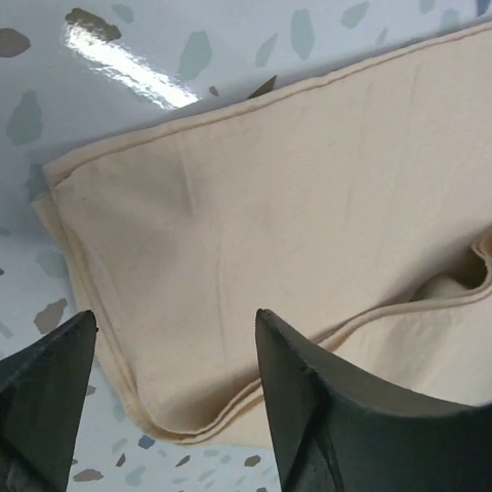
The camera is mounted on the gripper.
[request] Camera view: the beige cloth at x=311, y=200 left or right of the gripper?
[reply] Right
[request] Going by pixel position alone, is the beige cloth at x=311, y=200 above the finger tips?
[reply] Yes
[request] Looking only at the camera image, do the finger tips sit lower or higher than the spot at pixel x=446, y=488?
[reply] Higher
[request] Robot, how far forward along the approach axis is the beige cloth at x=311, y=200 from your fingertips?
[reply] 0.085 metres
